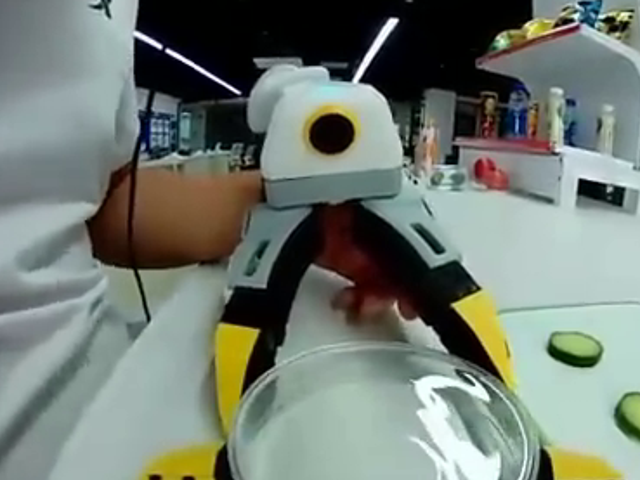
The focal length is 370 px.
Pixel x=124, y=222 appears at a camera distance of 12 inches.
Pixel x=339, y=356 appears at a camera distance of 6 inches.
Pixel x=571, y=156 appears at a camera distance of 30 inches.
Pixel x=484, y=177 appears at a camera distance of 39 inches.
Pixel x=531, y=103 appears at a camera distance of 40 inches.
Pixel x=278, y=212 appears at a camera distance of 8 inches.
